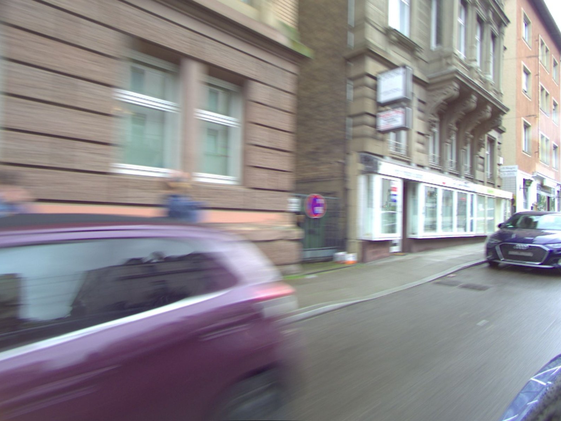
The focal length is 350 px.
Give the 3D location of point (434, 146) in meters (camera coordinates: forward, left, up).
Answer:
(13.07, -5.66, 2.27)

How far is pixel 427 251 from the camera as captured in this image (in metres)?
11.1

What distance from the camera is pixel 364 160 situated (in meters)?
9.40

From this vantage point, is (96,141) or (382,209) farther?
(382,209)

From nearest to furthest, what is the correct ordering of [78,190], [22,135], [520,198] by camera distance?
[22,135] < [78,190] < [520,198]

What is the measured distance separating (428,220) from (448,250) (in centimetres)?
108

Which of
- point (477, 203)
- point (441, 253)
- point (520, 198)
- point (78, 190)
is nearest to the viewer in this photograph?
point (78, 190)

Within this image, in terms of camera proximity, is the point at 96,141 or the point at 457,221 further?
the point at 457,221

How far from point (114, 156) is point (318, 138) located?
6.66 metres

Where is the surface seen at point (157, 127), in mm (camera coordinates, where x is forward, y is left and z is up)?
(5876, 2123, 1377)

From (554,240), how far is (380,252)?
3777 millimetres

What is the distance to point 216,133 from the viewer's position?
6.73 m

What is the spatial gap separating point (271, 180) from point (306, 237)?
292 centimetres

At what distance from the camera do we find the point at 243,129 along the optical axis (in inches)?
265

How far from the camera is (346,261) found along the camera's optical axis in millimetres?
9077

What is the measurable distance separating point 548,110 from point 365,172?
75.1 feet

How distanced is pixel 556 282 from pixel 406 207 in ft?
13.9

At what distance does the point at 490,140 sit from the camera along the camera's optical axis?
55.9ft

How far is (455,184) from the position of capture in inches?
485

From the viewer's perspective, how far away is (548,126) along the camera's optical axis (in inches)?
970

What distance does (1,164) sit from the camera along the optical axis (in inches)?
155

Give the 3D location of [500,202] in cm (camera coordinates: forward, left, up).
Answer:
(1704, -1039, 37)

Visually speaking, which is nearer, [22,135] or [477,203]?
[22,135]
